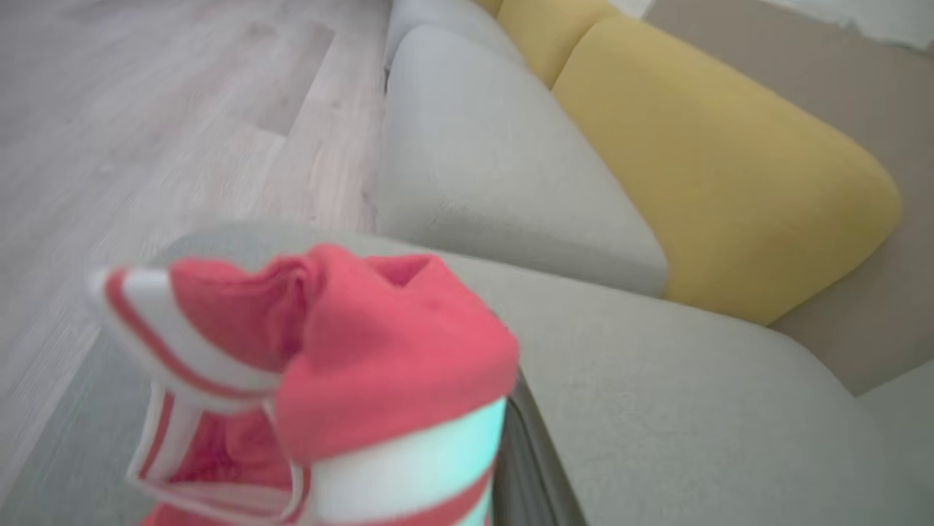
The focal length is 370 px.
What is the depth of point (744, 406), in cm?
47.9
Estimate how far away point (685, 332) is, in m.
0.56
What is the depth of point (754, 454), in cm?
42.5
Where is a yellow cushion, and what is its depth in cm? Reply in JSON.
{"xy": [767, 199], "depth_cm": 66.7}
